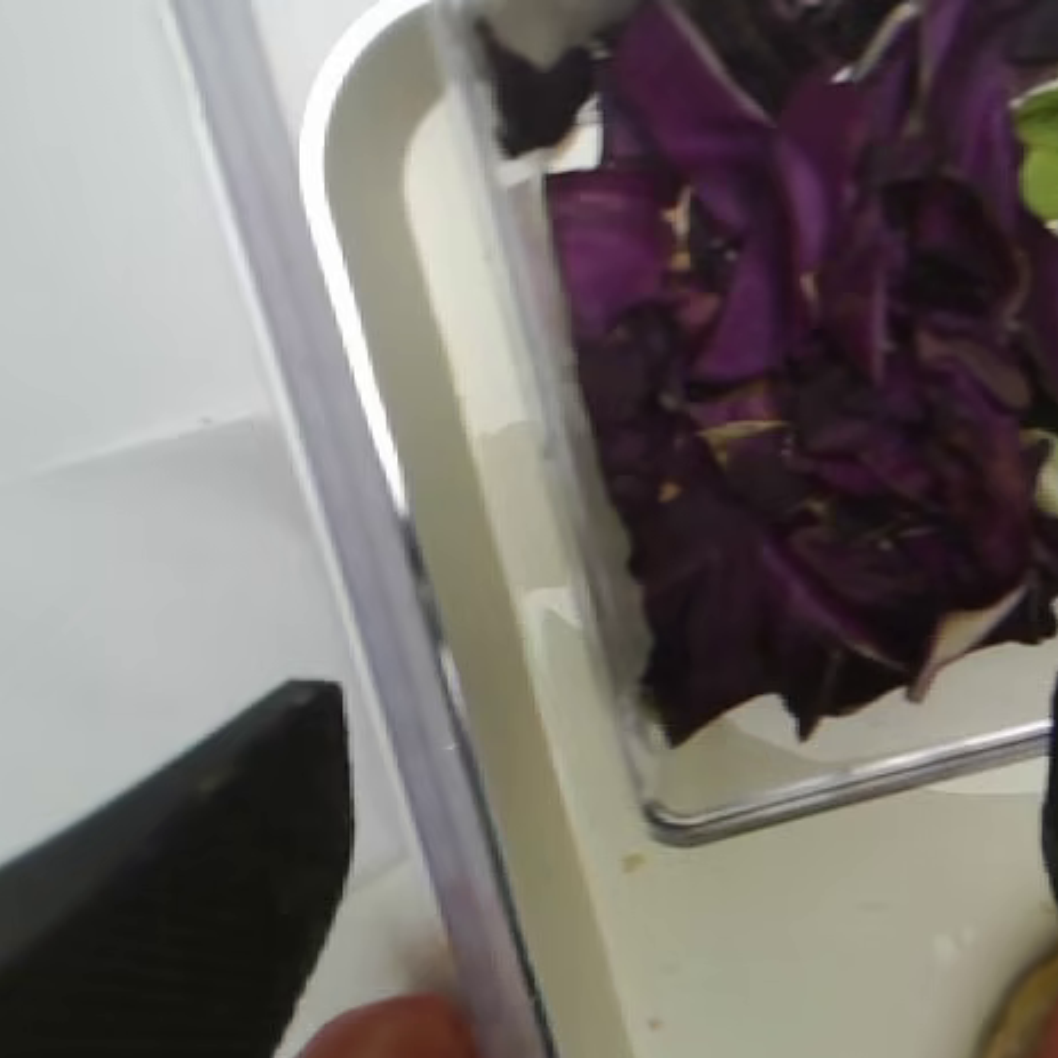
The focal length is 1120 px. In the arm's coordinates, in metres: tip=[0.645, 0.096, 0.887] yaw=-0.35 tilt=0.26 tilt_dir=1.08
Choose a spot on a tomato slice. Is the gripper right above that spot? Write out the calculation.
Tomato slice: pixel (398, 1045)
Where the gripper would land: (678, 604)
Gap right in the picture ≈ -0.049 m
Gap up in the picture ≈ -0.075 m
Picture right, in the arm's axes = (cos(yaw), sin(yaw)) = (cos(-0.35), sin(-0.35)) = (0.939, -0.343)
Picture up, in the arm's axes = (-sin(yaw), cos(yaw)) = (0.343, 0.939)
Move = gap right × picture right + gap up × picture up = -0.049 × (0.939, -0.343) + (-0.075) × (0.343, 0.939) = (-0.072, -0.054) m
New position = tip + move = (0.645, 0.096) + (-0.072, -0.054) = (0.573, 0.042) m
Distance to move = √((-0.072)² + (-0.054)²) = 0.090 m
Lined up (within 0.02 m)? 0.090 ≥ 0.02, so no
